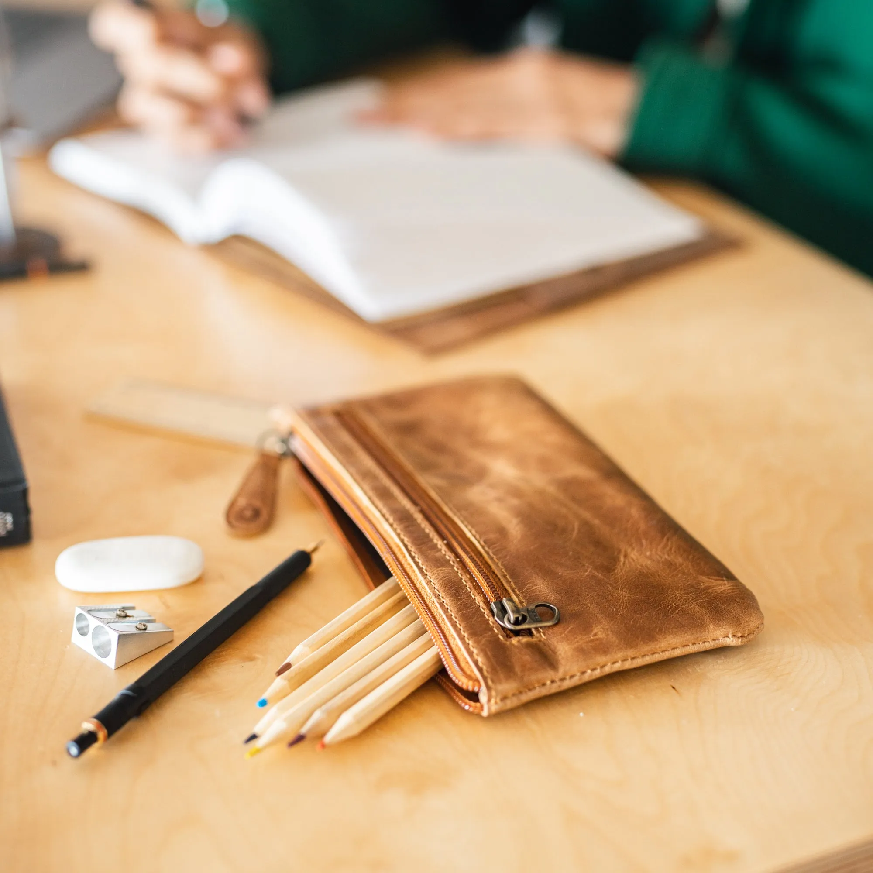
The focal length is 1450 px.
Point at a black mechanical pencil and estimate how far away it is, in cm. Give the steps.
Position in the image: (187, 654)
Endpoints: (70, 753), (319, 544)
Size in the image = sqrt((319 - 70)^2 + (753 - 544)^2) = 325 px
Actual size ≈ 10.4 cm
Depth = focal length * actual size / size in the image = 1450 * 10.4 / 325 = 46.4 cm
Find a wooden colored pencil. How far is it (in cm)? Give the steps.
Position in the image: (334, 687)
Endpoints: (250, 750), (421, 624)
Size in the image = sqrt((421 - 250)^2 + (750 - 624)^2) = 212 px
Actual size ≈ 6.5 cm
Depth = focal length * actual size / size in the image = 1450 * 6.5 / 212 = 44.5 cm
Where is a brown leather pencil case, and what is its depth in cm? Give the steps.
Position in the image: (515, 540)
Endpoints: (298, 418), (742, 641)
Size in the image = sqrt((742 - 298)^2 + (641 - 418)^2) = 497 px
Actual size ≈ 16.9 cm
Depth = focal length * actual size / size in the image = 1450 * 16.9 / 497 = 49.3 cm
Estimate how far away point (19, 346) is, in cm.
64.4
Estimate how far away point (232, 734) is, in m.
0.442
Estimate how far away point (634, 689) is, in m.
0.464
